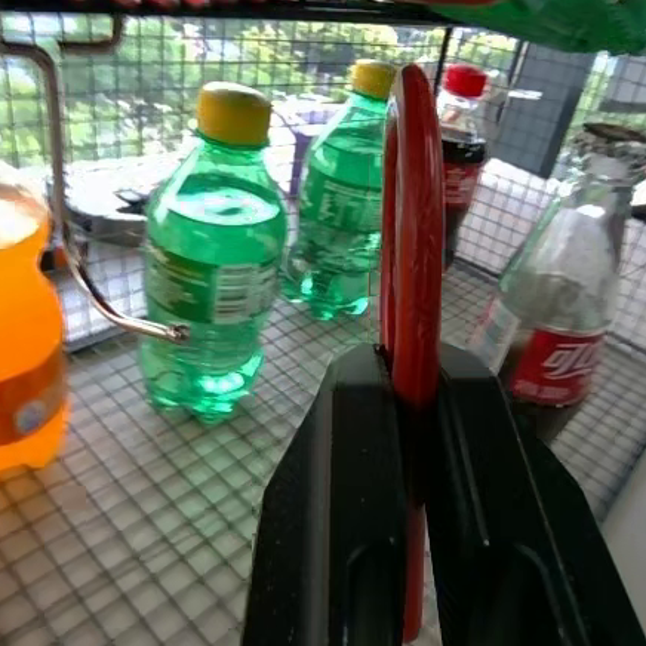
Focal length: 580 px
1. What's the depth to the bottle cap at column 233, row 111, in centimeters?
Depth: 22.3 centimeters.
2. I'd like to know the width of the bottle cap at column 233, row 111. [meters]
0.027 meters or so.
